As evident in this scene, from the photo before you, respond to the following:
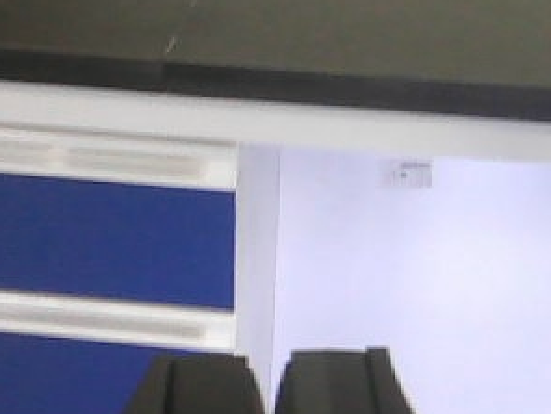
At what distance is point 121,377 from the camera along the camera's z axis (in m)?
0.730

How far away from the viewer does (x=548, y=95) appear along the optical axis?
55.3 centimetres

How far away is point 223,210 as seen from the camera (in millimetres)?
641

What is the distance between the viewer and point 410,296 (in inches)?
42.79

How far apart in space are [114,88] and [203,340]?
0.222 m

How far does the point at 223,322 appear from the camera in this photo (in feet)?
2.290

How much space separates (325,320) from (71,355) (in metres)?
0.451

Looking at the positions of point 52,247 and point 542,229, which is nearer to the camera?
point 52,247

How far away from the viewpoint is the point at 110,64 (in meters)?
0.573

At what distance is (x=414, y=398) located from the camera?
1.171 metres

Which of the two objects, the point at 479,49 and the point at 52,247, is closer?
the point at 479,49

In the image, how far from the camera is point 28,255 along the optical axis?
683mm

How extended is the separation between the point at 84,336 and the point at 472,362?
0.576 m

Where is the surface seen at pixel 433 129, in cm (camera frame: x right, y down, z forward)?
(9.7, -4.8, 56.1)

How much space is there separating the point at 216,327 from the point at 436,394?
0.547 m

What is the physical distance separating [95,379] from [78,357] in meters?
0.024

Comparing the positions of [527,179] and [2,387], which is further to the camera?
[527,179]

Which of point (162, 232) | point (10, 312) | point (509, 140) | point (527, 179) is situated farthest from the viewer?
point (527, 179)

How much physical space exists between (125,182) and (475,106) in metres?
0.245

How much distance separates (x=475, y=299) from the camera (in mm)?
1081

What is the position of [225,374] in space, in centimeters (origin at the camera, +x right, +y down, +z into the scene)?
(-0.6, 2.1, 11.5)

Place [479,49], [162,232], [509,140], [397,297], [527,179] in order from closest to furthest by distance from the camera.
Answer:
[509,140] → [479,49] → [162,232] → [527,179] → [397,297]

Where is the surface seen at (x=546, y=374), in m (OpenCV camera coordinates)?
(0.329, 0.202, 1.128)
